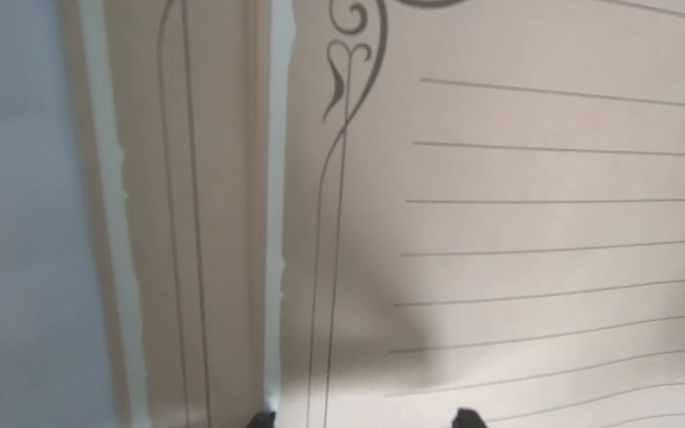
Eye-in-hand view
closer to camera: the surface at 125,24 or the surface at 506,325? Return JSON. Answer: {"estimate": "surface at 125,24"}
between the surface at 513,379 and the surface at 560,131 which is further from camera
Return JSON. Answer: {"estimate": "surface at 513,379"}
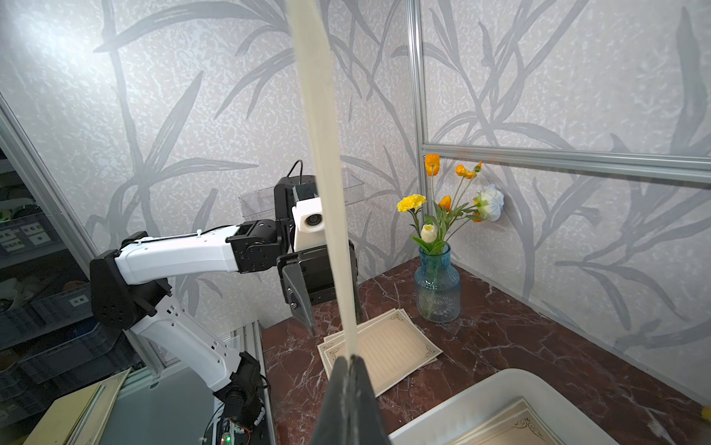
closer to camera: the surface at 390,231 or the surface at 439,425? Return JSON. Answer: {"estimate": "surface at 439,425"}
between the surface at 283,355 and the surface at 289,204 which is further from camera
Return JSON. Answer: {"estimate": "surface at 283,355"}
